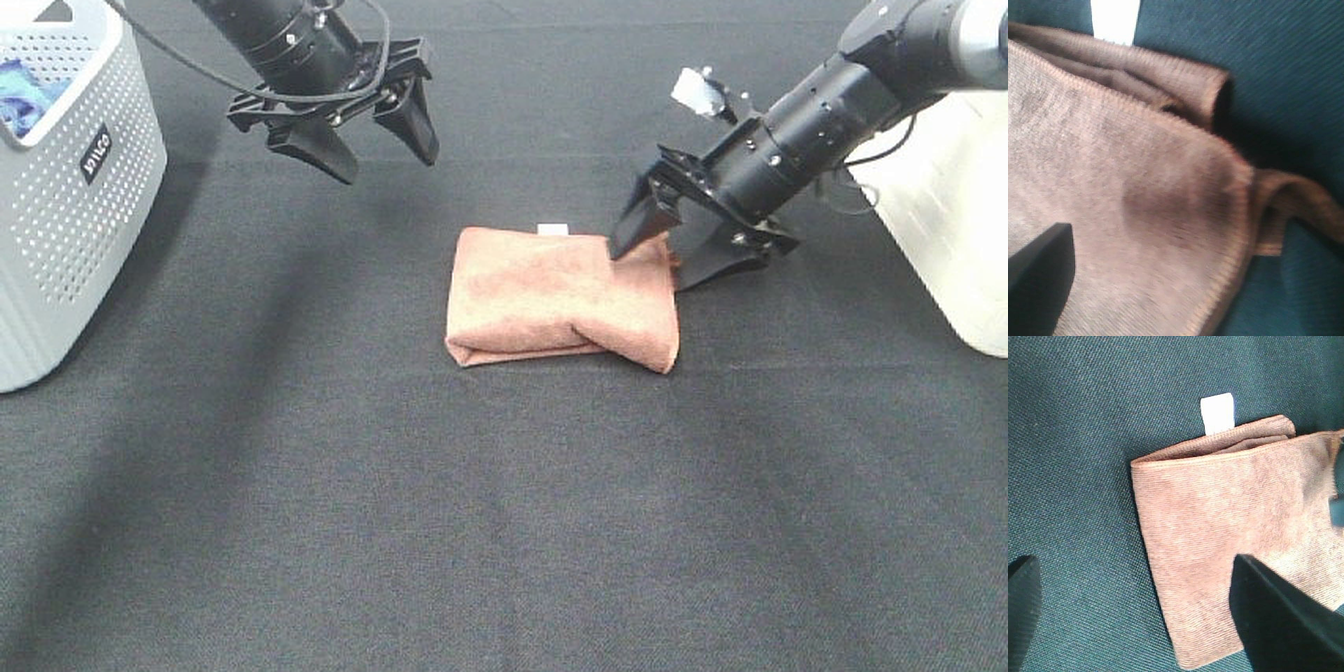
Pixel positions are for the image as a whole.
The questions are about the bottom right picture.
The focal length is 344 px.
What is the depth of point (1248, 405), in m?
0.273
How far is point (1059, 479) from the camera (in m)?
0.218
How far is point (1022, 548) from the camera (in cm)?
21.2
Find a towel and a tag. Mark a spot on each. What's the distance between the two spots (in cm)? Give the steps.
Towel: pixel (1242, 538), depth ≈ 25.6 cm
Tag: pixel (1216, 413), depth ≈ 26.2 cm
Difference in the image plane ≈ 9.5 cm
Depth difference = 26.2 − 25.6 = 0.6 cm
Distance = √(difference in the image plane² + depth difference²) = √(9.5² + 0.6²) = 9.5 cm
